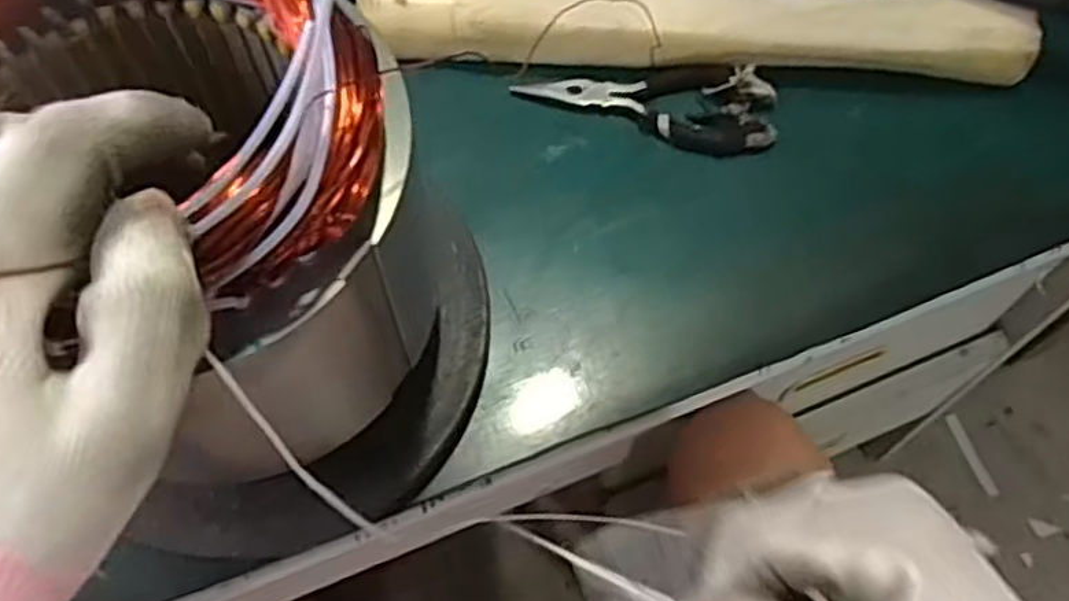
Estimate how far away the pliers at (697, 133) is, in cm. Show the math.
Edges: (511, 94), (776, 94)
Physical size across the line of sight ≈ 13.0 cm
Size in pixels = 776 - 511 = 265 px
Focal length ≈ 890 px
Distance = focal length * physical size / size in pixels = 890 * 13.0 / 265 = 43.7 cm
